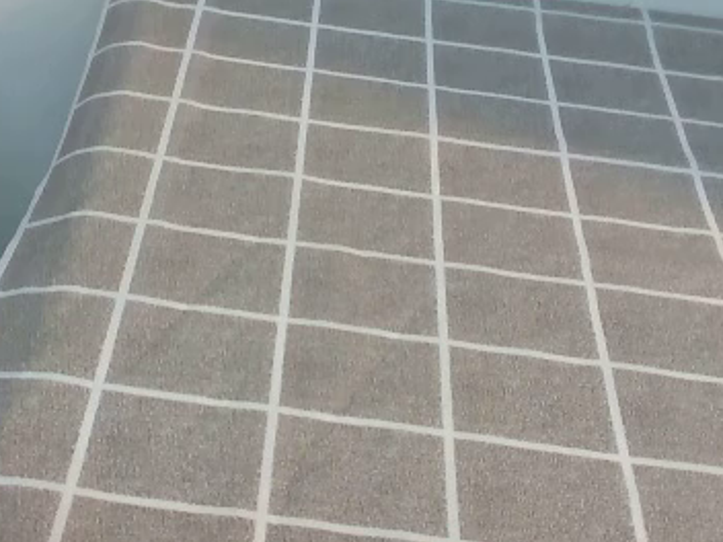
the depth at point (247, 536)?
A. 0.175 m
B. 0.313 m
B. 0.313 m
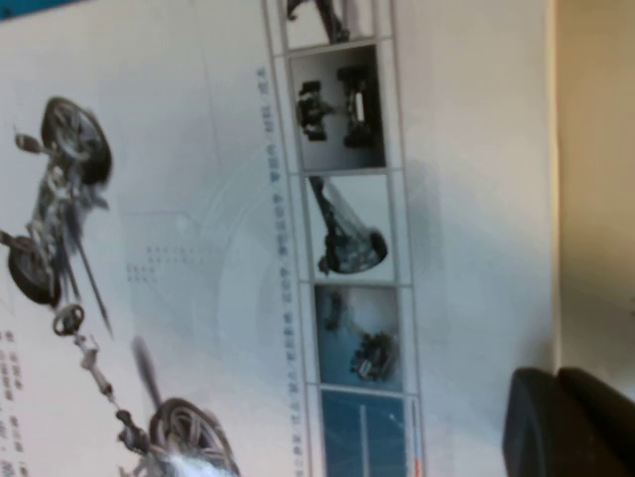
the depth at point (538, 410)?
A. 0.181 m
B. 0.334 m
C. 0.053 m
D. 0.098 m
D. 0.098 m
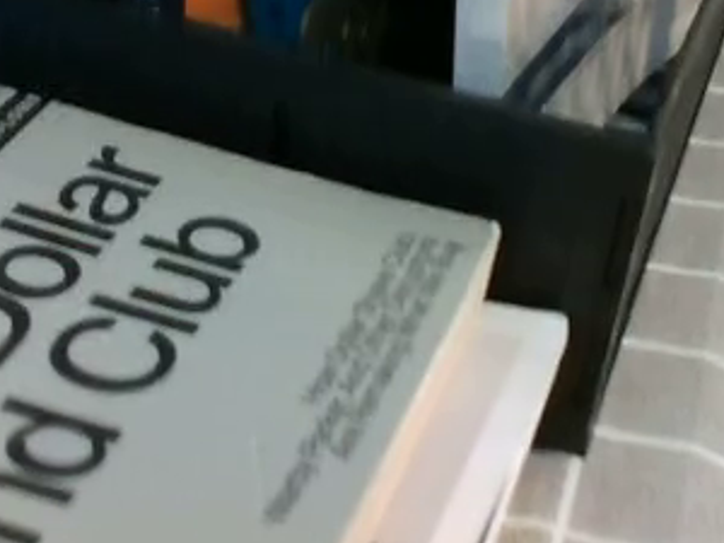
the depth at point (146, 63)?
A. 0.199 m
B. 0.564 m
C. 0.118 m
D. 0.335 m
D. 0.335 m
